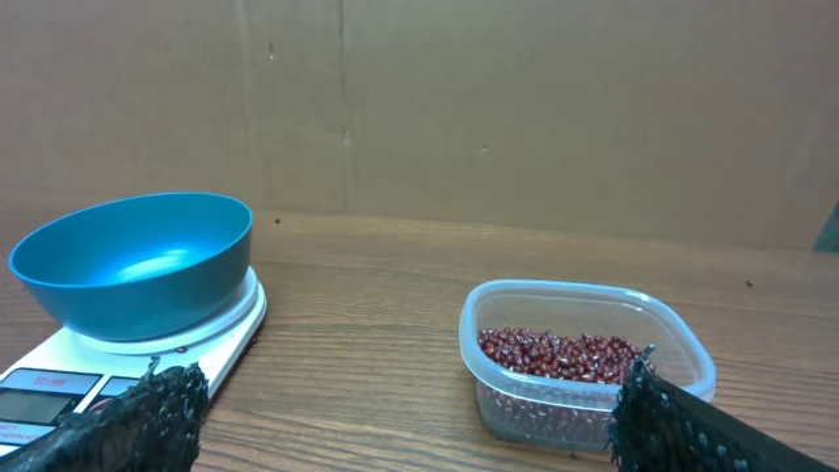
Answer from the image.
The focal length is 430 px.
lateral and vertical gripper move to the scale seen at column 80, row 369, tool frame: 249 mm to the left / 149 mm down.
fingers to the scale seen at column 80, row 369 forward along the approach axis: 169 mm.
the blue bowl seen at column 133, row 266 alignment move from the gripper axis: 267 mm to the left / 121 mm down.
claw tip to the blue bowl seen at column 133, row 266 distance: 400 mm.
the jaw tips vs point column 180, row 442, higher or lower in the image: Higher.
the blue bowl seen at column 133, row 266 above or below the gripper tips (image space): Above.
